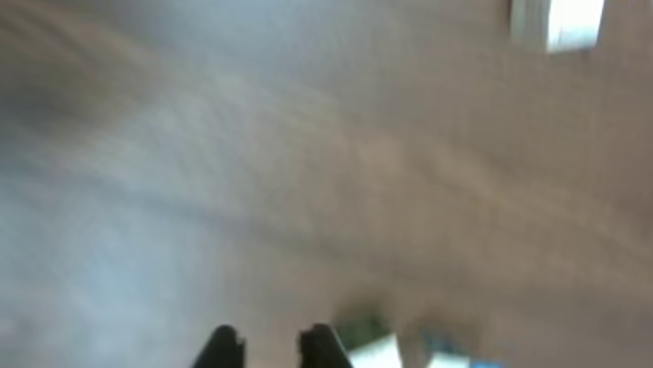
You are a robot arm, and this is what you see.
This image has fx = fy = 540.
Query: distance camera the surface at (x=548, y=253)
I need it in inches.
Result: ~14.9 inches
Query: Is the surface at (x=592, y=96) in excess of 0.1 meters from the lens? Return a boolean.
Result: True
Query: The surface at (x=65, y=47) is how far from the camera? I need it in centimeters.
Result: ~21.6 centimeters
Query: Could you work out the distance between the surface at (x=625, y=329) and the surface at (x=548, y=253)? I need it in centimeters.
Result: ~12.6 centimeters
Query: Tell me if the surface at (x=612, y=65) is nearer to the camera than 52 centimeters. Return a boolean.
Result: True
